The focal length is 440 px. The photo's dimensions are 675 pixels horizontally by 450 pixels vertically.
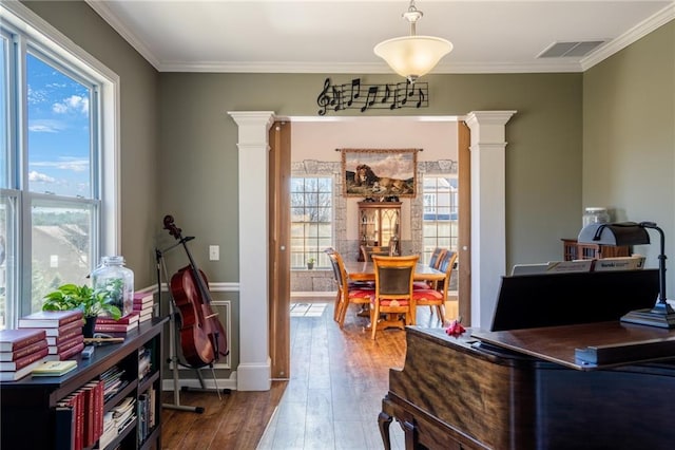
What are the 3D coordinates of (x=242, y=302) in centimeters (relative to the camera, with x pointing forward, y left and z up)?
(372, 80, -65)

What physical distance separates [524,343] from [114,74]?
9.59 ft

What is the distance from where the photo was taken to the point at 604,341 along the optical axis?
1.51m

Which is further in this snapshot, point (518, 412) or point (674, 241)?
point (674, 241)

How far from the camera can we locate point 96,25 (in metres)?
2.71

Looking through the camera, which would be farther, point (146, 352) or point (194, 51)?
point (194, 51)

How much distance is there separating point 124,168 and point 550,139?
3.40m

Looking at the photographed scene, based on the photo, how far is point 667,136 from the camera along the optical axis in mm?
2824

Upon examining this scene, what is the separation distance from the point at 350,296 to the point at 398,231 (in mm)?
2563

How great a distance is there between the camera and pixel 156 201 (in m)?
3.68

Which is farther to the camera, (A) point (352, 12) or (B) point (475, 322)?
(B) point (475, 322)

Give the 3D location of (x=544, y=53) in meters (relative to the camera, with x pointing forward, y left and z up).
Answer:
(3.50, -1.64, 1.36)

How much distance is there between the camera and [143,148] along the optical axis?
136 inches

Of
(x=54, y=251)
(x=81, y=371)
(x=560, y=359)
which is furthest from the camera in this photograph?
(x=54, y=251)

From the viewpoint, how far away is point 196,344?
10.6 ft

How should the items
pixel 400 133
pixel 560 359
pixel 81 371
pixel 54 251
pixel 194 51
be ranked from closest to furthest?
1. pixel 560 359
2. pixel 81 371
3. pixel 54 251
4. pixel 194 51
5. pixel 400 133

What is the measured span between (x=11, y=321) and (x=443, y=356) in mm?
1938

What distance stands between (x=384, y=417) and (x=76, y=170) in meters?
2.26

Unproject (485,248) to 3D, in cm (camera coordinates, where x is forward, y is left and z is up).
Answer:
(374, -125, -20)

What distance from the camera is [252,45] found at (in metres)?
3.36

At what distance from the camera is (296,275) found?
8086 millimetres

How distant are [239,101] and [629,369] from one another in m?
3.30

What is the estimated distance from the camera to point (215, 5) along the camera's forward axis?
108 inches
